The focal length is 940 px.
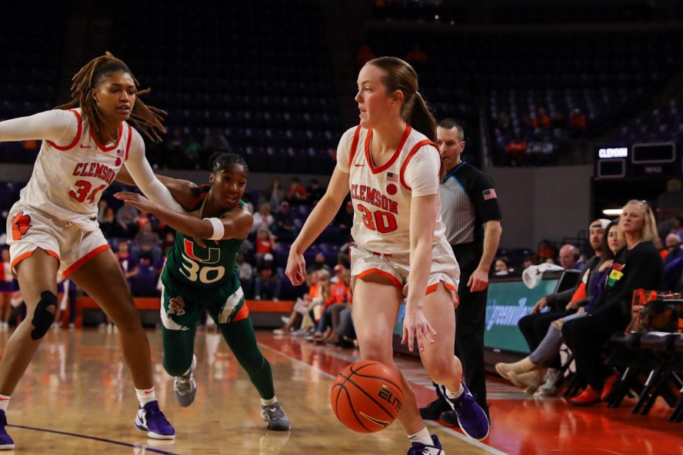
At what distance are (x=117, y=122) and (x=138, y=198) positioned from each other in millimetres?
643

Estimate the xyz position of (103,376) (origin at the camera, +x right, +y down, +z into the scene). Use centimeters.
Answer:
(-200, 125, 803)

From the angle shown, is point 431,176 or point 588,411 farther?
point 588,411

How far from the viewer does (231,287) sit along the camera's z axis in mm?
5261

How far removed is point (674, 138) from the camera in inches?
756

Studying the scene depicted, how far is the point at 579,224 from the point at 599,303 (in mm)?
14594

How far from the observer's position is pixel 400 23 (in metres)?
27.9

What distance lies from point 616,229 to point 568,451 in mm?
2827

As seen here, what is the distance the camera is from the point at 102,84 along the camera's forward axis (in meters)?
4.49

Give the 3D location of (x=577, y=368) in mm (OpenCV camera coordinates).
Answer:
(1739, 1041, 6895)

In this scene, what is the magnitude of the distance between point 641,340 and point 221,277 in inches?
110

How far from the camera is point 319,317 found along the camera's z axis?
1491 centimetres

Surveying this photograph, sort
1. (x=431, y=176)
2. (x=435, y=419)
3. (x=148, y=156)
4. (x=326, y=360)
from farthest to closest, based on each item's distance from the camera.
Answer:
(x=148, y=156) → (x=326, y=360) → (x=435, y=419) → (x=431, y=176)

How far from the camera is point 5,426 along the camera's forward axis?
4703 mm

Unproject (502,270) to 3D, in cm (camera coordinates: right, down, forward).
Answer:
(218, 58, 1267)

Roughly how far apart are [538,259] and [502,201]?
778 centimetres

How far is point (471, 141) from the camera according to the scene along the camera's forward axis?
23.5m

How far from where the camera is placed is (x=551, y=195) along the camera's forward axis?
69.7 ft

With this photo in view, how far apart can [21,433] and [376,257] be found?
7.33 ft

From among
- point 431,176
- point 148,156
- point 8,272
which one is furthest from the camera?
point 148,156

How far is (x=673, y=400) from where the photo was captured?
679cm

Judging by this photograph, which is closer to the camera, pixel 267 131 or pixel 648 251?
pixel 648 251

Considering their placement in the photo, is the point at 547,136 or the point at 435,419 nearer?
the point at 435,419
